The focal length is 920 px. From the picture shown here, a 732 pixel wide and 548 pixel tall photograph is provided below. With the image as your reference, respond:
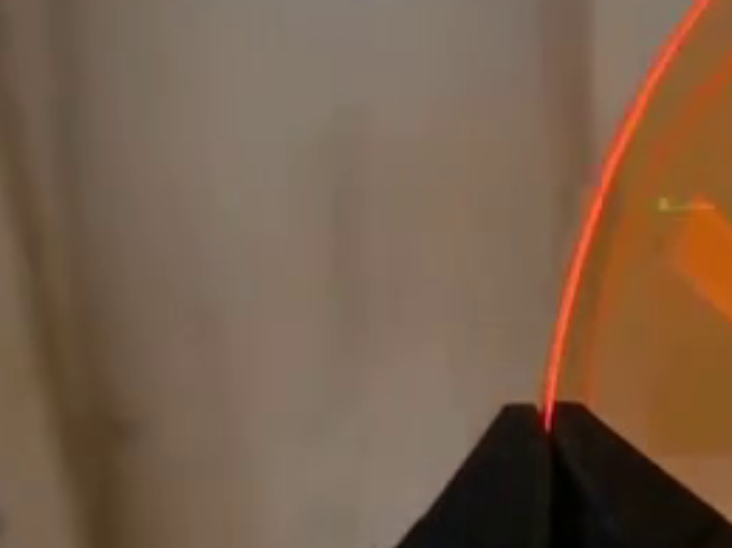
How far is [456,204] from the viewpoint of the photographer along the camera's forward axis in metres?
0.248

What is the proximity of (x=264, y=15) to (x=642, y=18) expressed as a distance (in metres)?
0.101

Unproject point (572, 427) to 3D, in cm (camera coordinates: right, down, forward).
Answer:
(2.2, 1.7, 9.6)

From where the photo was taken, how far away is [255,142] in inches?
9.67

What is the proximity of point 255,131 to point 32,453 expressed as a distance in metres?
0.098

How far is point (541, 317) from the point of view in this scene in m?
0.251

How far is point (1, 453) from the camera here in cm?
23.8

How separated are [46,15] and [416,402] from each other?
0.452 ft

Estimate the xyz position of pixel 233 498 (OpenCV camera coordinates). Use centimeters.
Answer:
(-3.5, 6.1, 25.3)

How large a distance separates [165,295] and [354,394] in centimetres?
5.6

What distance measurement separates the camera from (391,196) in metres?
0.247

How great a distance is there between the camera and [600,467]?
0.278 feet

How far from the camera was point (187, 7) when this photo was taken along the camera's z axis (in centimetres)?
24.2

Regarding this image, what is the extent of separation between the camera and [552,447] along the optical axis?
0.092 m

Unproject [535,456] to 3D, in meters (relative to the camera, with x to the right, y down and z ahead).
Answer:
(0.017, 0.018, 0.088)

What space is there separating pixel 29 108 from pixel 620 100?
153mm

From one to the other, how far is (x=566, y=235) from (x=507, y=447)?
16.6cm

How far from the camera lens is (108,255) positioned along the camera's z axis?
0.811 feet
